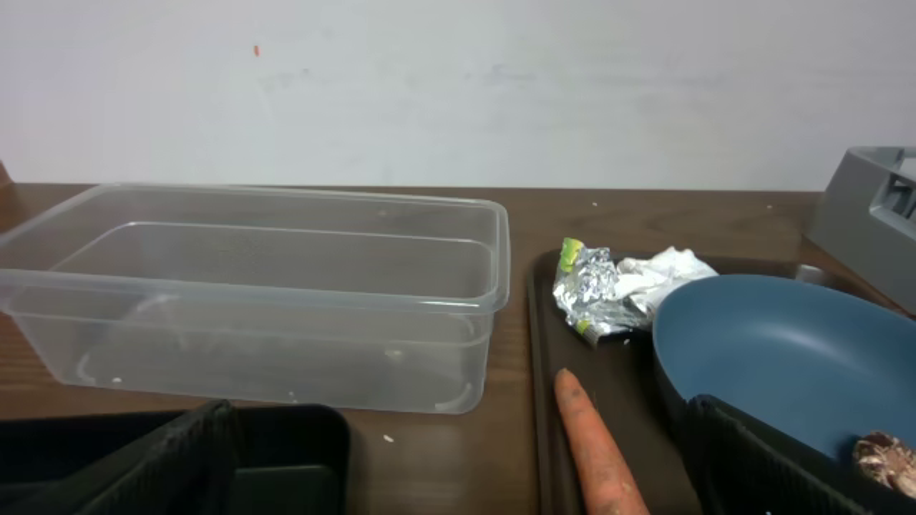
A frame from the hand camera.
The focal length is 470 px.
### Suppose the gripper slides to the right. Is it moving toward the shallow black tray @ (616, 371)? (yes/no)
Yes.

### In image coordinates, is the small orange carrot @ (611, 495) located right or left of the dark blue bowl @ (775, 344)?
left

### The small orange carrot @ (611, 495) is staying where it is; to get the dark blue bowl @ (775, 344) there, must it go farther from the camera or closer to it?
closer

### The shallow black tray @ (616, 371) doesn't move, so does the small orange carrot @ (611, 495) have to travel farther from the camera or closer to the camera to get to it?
farther

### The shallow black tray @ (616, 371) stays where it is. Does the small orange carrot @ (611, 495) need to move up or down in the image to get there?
up

